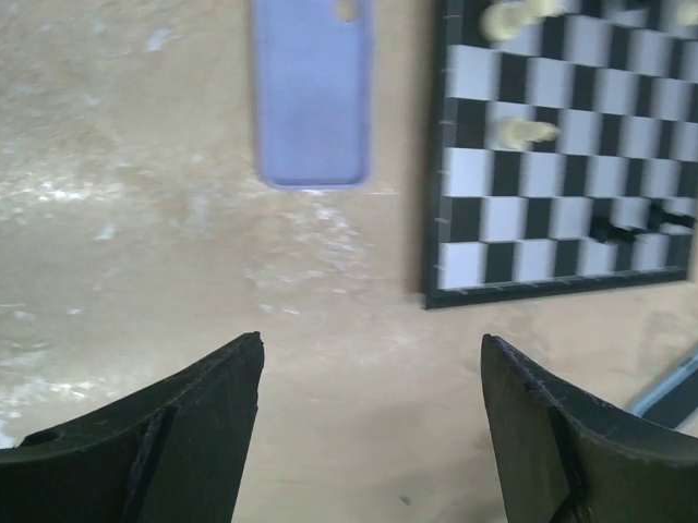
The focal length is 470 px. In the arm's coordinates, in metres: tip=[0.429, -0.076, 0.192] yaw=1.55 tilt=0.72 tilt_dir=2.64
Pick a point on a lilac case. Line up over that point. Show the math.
Lilac case: pixel (310, 46)
Spot straight below the gripper: (275, 244)
Error right in the image: about 0.027 m
Error up in the image: about 0.130 m
Image right, in the arm's axes = (cos(yaw), sin(yaw)) = (cos(1.55), sin(1.55)) = (0.021, 1.000)
Image up, in the arm's axes = (-sin(yaw), cos(yaw)) = (-1.000, 0.021)
Move = error right * image right + error up * image up = 0.027 * (0.021, 1.000) + 0.130 * (-1.000, 0.021) = (-0.129, 0.030) m
Target = tip + move = (0.429, -0.076) + (-0.129, 0.030) = (0.300, -0.046) m
Length of the move = sqrt((-0.129)^2 + 0.030^2) = 0.132 m
Already lined up (within 0.02 m)? 0.132 >= 0.02, so no
